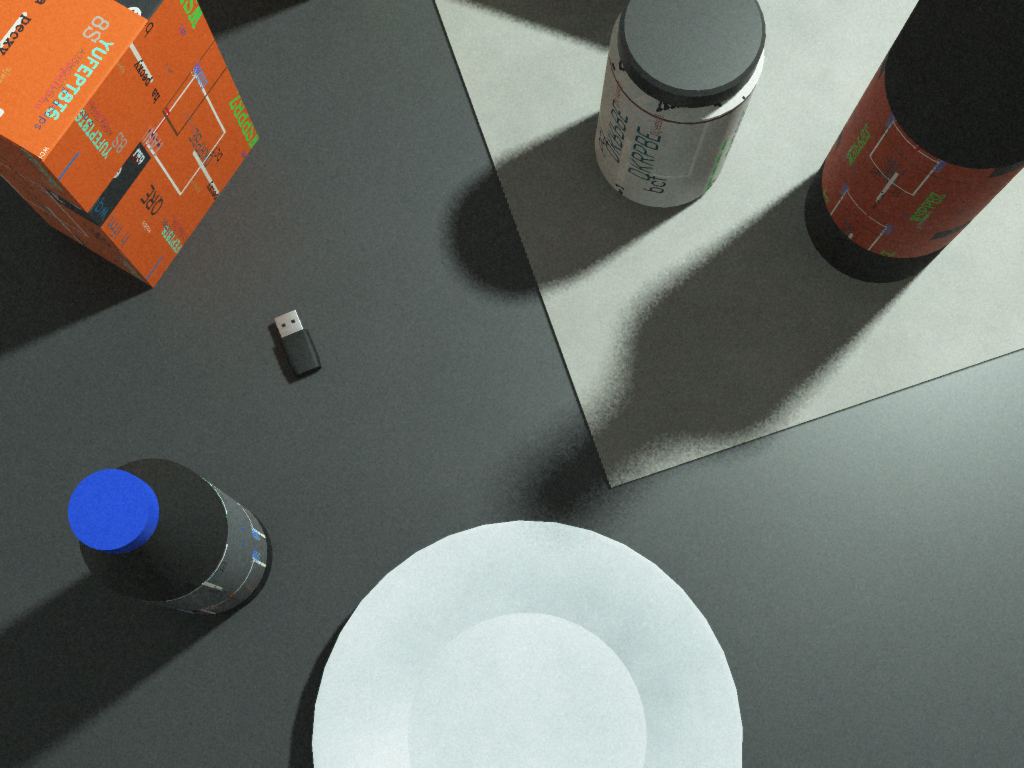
Let me check the distance from the bottle located at (170, 538) to the surface at (568, 546). In cm, please. Answer: 20.6
how far away is the surface at (79, 161) from the camera in this shot
In cm, please. Answer: 53.7
What's the distance from my viewpoint to the jar located at (676, 95), in cm? Answer: 55.6
Of the plug located at (297, 345) and the bottle located at (170, 538), which sits deeper in the scene? Answer: plug
does the surface at (568, 546) exceed 150 cm in distance from the camera
Yes or no? Answer: No
Find the distance between the surface at (633, 39) and the camera. In cm, please. Answer: 55.9
How far off is the surface at (358, 766) from whoever took this picture, in cm? Answer: 60.2
Can you tell how far the surface at (55, 677) is from the camera, in cm? Answer: 62.4
